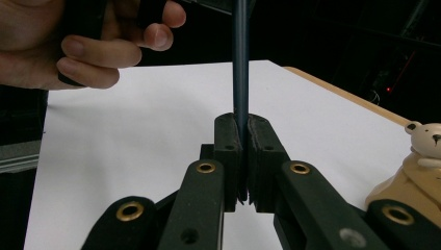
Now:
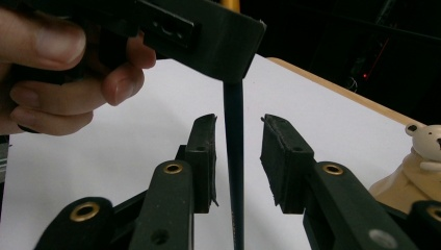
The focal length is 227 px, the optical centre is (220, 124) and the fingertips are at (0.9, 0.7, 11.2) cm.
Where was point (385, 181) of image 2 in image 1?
[388, 181]
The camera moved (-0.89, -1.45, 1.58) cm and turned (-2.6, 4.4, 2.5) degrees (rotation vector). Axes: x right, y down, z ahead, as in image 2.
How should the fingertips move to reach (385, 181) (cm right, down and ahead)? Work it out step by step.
In image 1: (388, 181)
Lens distortion: small
Without the rotation = (388, 181) rotated by (2.6, -4.4, -2.5) degrees = (363, 161)
Parallax in x = 363 − 385 = -22 px
Pixels from centre = 363 − 220 = 143 px
Depth = (focal length × move right − pixels from centre × move ahead) ÷ parallax = (227 × (-0.89) − 143 × 1.58) ÷ (-22) = (-202.03 − 225.94) ÷ (-22) = -427.97 ÷ (-22) = 19.5 cm
Right of the camera ≈ 14.4 cm
Down from the camera ≈ 4.9 cm
From the fingertips = (right, down, depth) − fingertips = (14.4, 4.9, 19.5) − (0.9, 0.7, 11.2) = (13.5, 4.2, 8.3) cm
Between the fingers? no
